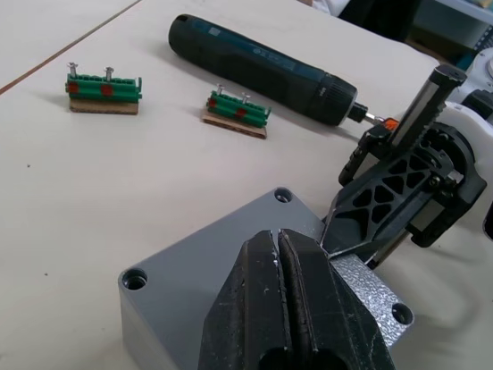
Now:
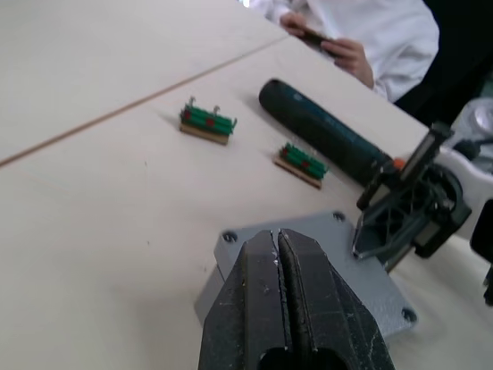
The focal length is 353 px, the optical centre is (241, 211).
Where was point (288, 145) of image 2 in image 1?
[214, 94]
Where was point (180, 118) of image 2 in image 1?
[68, 94]
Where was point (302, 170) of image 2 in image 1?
[238, 121]
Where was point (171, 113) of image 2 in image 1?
[53, 90]
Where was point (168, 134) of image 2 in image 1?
[55, 119]
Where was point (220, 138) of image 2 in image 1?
[126, 107]
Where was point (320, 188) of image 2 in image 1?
[265, 136]
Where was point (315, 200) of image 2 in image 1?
[263, 155]
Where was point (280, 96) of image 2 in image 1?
[194, 34]
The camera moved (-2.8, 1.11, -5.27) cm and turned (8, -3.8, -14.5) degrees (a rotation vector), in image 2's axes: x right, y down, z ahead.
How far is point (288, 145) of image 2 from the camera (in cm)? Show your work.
In image 1: (214, 94)
Lens distortion: small
Corrected for the turn = (214, 94) rotated by (-8, 3.8, 14.5) degrees = (261, 146)
Disparity in x = 261 - 288 = -27 px
Pixels from centre = 261 - 241 = 20 px
Depth = (focal length * move right - pixels from centre * move ahead) / disparity = (353 * (-2.8) - 20 * (-5.27)) / (-27) = (-988.4 - (-105.4)) / (-27) = -883 / (-27) = 32.7 cm
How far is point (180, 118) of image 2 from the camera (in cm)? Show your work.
In image 1: (68, 94)
Lens distortion: small
Corrected for the turn = (68, 94) rotated by (-8, 3.8, 14.5) degrees = (129, 115)
Disparity in x = 129 - 180 = -51 px
Pixels from centre = 129 - 241 = -112 px
Depth = (focal length * move right - pixels from centre * move ahead) / disparity = (353 * (-2.8) - (-112) * (-5.27)) / (-51) = (-988.4 - 590.24) / (-51) = -1578.64 / (-51) = 31.0 cm
